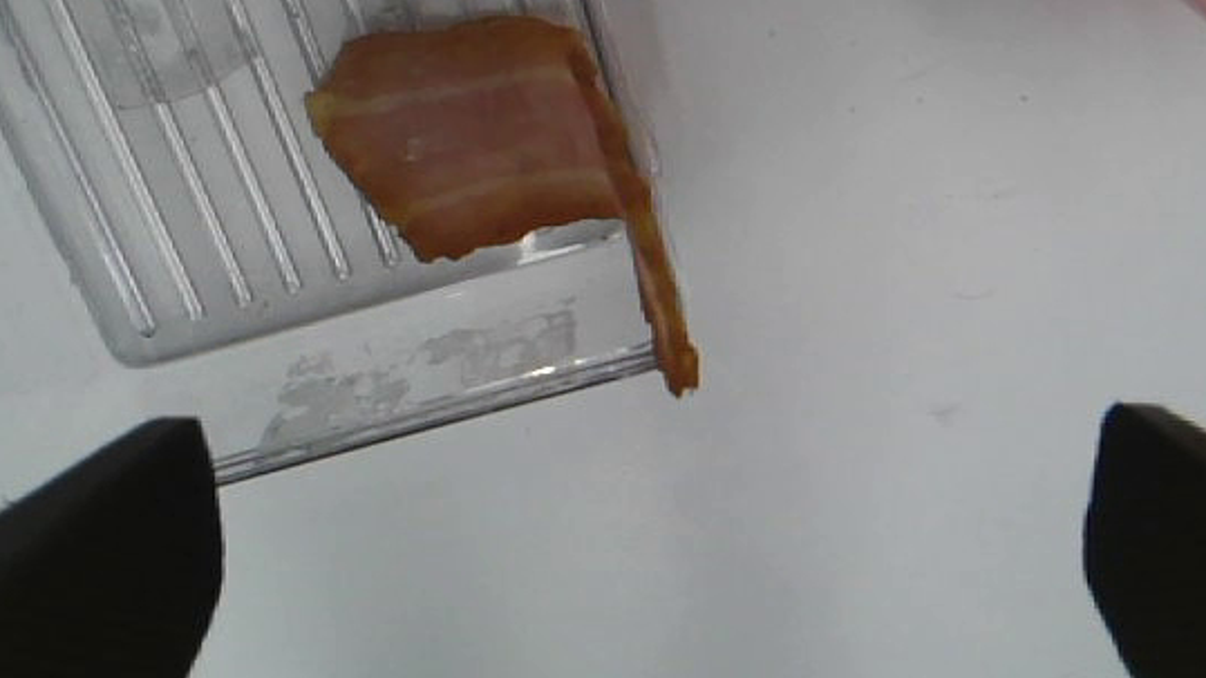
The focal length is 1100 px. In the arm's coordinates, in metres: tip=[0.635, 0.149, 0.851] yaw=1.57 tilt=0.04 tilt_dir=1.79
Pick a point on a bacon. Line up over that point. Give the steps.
Bacon: at (482, 135)
Going straight down, the gripper lands at: (623, 169)
Offset right in the image ≈ -0.029 m
Offset up in the image ≈ 0.004 m
Image right, in the arm's axes = (cos(yaw), sin(yaw)) = (cos(1.57), sin(1.57)) = (0.001, 1.000)
Image up, in the arm's axes = (-sin(yaw), cos(yaw)) = (-1.000, 0.001)
Move = offset right · image right + offset up · image up = -0.029 · (0.001, 1.000) + 0.004 · (-1.000, 0.001) = (-0.004, -0.029) m
Goal = tip + move = (0.635, 0.149) + (-0.004, -0.029) = (0.631, 0.120) m
Length of the move = √((-0.004)² + (-0.029)²) = 0.029 m
Lined up before moving (within 0.02 m)? 0.029 ≥ 0.02, so no
